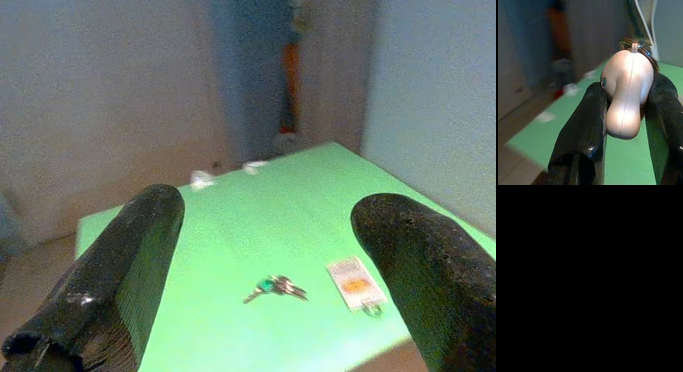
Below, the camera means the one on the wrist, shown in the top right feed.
### depth from camera for the pale rounded fob near [626, 90]
Give it in cm.
7.6 centimetres

### Tell me the width of the pale rounded fob near [626, 90] in the real world. Give it in cm.
1.8 centimetres

### real length of the pale rounded fob near [626, 90]? Give it in cm.
3.6 centimetres

